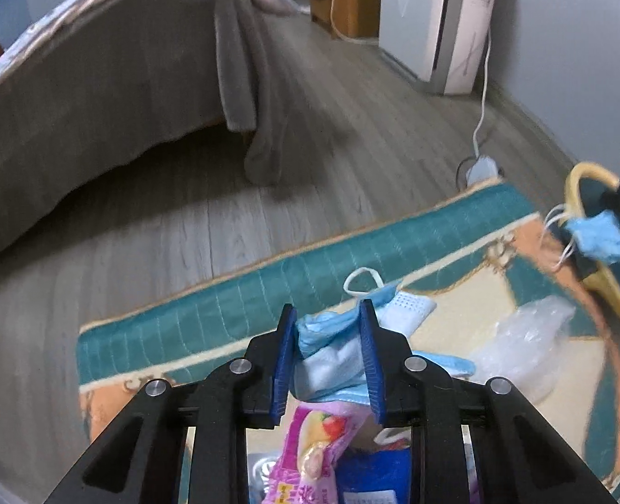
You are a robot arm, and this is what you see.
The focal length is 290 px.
Need the farther of the spot at (120,190) and the spot at (160,40) from the camera. the spot at (120,190)
Which has the larger depth value, the spot at (176,189) or the spot at (461,82)? the spot at (461,82)
For this image, determine the depth of the spot at (315,65). 940 mm
What distance is the spot at (347,343) from the camera at? 115 mm
distance from camera to the spot at (102,264)? 535 mm
